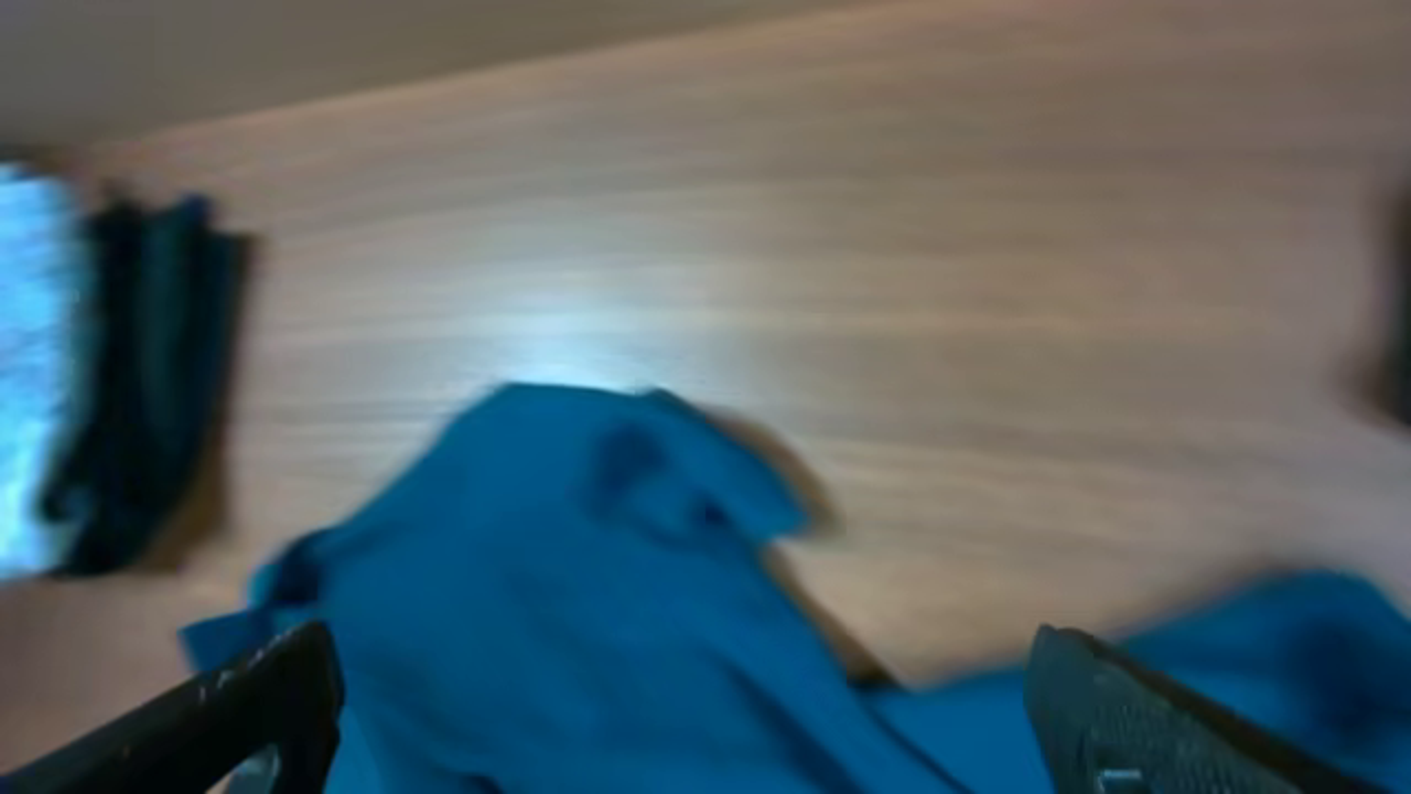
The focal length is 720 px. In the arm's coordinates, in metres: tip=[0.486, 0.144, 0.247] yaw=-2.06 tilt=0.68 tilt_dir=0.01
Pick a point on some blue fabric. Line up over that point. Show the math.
Blue fabric: at (580, 651)
Going straight down, the gripper lands at: (897, 553)
Gap right in the picture ≈ -0.154 m
Gap up in the picture ≈ -0.053 m
Picture right, in the arm's axes = (cos(yaw), sin(yaw)) = (cos(-2.06), sin(-2.06)) = (-0.470, -0.883)
Picture up, in the arm's axes = (-sin(yaw), cos(yaw)) = (0.883, -0.470)
Move = gap right × picture right + gap up × picture up = -0.154 × (-0.470, -0.883) + (-0.053) × (0.883, -0.470) = (0.026, 0.161) m
Target = tip + move = (0.486, 0.144) + (0.026, 0.161) = (0.512, 0.305) m
Distance to move = √(0.026² + 0.161²) = 0.163 m
Already lined up (within 0.02 m)? 0.163 ≥ 0.02, so no
